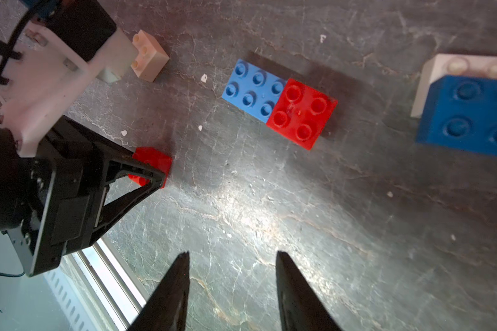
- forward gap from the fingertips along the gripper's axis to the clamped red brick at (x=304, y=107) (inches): 2.5
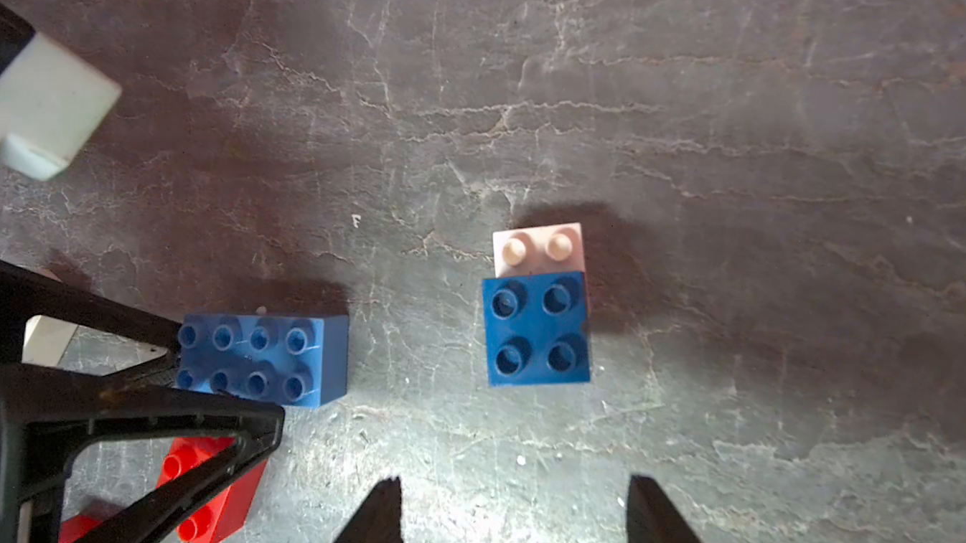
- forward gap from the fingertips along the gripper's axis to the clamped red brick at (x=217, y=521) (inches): 2.4
